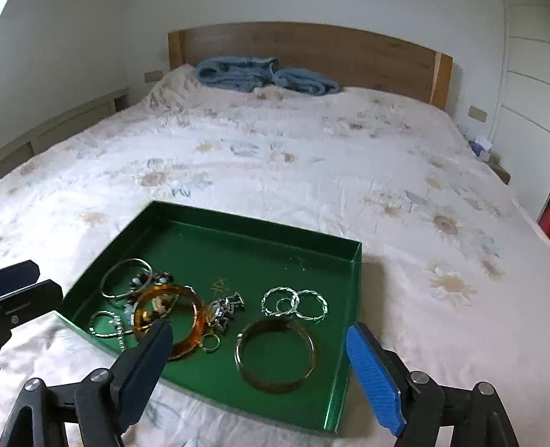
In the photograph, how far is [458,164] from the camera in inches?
27.60

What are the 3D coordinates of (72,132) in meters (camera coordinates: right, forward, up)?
(-1.298, 1.236, 0.651)

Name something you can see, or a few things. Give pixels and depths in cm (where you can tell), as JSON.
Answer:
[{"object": "gold-brown bangle", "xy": [275, 354]}, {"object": "folded blue knitted blanket", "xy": [266, 74], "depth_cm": 117.9}, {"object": "wooden headboard", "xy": [337, 47], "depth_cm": 127.5}]

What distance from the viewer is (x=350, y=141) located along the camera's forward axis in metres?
0.72

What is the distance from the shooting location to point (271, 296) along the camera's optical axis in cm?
27.1

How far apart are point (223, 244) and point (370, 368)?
0.893 ft

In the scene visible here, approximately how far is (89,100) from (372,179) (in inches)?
72.50

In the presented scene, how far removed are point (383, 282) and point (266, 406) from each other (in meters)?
0.20

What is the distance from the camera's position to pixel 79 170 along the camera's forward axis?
0.55 metres

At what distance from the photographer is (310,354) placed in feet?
0.70

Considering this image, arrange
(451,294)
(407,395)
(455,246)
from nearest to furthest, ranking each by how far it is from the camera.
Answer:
(407,395)
(451,294)
(455,246)

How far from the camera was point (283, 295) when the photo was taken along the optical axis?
0.27 metres

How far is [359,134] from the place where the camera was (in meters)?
0.80

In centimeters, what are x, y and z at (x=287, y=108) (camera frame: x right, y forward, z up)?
(5.7, 104.0, 49.6)

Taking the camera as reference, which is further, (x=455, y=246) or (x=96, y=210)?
(x=96, y=210)

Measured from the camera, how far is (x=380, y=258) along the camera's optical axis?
322mm

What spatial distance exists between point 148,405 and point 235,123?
0.82m

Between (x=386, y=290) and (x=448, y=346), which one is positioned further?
(x=386, y=290)
